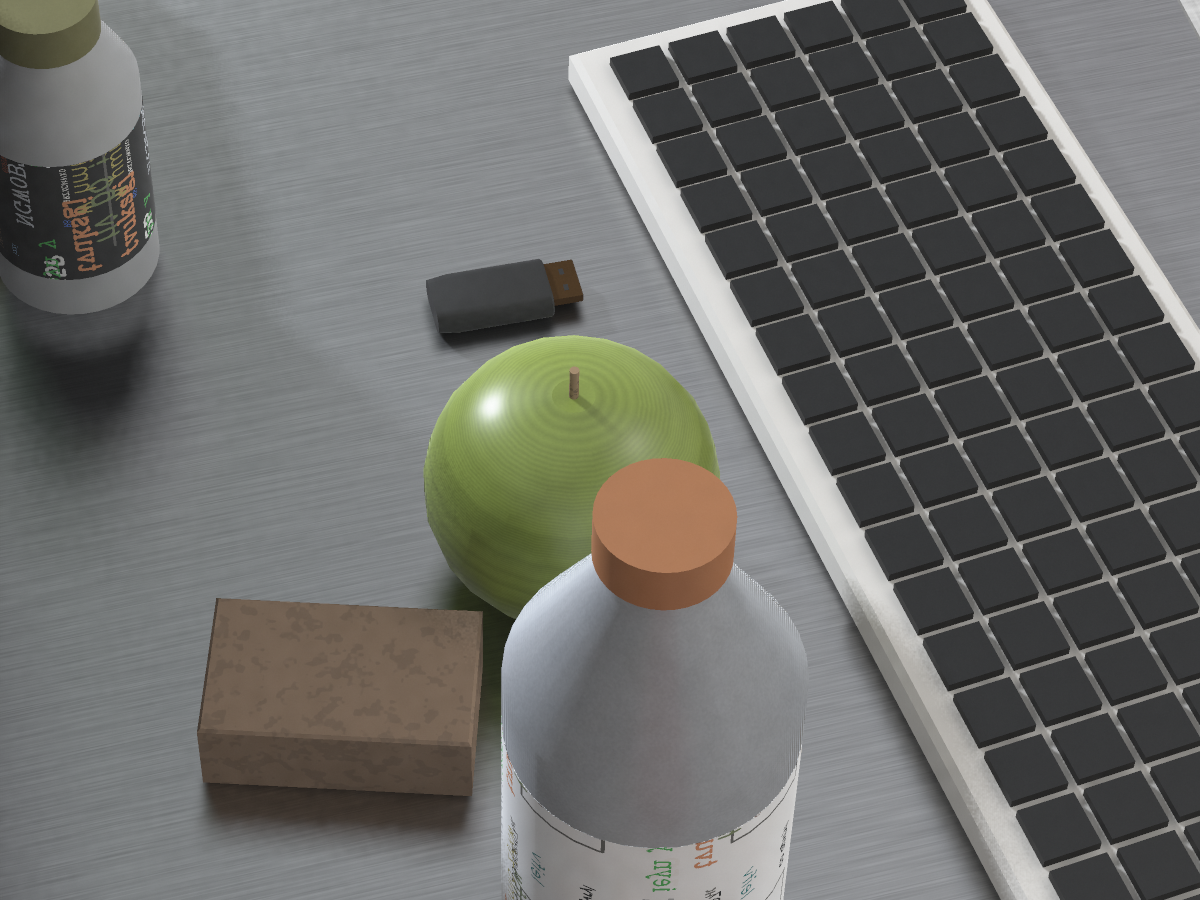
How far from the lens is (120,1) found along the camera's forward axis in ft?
3.497

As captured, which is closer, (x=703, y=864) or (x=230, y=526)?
(x=703, y=864)

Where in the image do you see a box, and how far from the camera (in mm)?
(341,697), 875 mm

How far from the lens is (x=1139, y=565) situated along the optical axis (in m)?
0.919

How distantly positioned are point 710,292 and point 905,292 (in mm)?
55

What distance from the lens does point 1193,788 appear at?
87.2 centimetres

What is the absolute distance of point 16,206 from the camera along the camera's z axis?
0.954m

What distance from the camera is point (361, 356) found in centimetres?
97.8

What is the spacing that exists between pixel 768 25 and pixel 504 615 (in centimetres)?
22.4

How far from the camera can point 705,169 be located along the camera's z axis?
1.003m

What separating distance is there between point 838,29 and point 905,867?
0.287 meters

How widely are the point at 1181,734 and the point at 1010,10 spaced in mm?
284

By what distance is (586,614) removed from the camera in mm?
726

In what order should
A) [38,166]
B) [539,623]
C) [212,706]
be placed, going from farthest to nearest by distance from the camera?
[38,166], [212,706], [539,623]

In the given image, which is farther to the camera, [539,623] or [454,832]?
[454,832]

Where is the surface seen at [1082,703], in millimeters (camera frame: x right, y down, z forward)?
(125, 66, 888)

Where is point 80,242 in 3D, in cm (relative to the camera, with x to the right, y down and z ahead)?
(-14.6, -5.8, 96.3)

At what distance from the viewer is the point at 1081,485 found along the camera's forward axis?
93.3 centimetres
